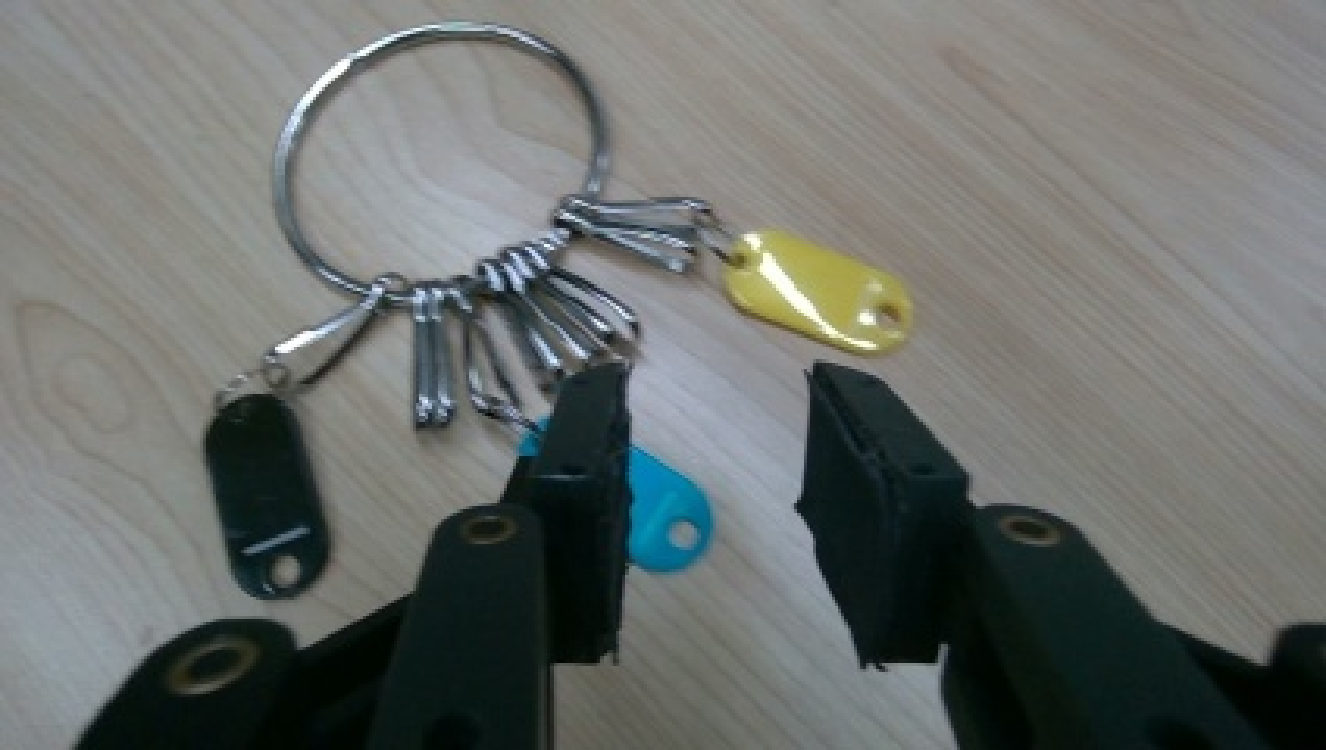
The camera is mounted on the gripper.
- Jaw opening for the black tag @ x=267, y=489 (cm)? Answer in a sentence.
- A grasp on the black tag @ x=267, y=489 requires a jaw opening of about 2.2 cm.
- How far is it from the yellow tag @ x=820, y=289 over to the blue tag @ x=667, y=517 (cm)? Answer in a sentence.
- The segment joining the yellow tag @ x=820, y=289 and the blue tag @ x=667, y=517 has a length of 6.7 cm.
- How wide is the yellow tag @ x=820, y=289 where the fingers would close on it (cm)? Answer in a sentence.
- A grasp on the yellow tag @ x=820, y=289 requires a jaw opening of about 2.2 cm.
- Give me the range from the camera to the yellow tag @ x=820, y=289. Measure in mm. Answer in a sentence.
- In camera coordinates, the yellow tag @ x=820, y=289 has a depth of 168 mm.
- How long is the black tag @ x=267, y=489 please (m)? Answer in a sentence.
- The physical length of the black tag @ x=267, y=489 comes to roughly 0.046 m.
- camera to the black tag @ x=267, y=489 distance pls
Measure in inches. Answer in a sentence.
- The black tag @ x=267, y=489 is at a depth of 5.9 in.
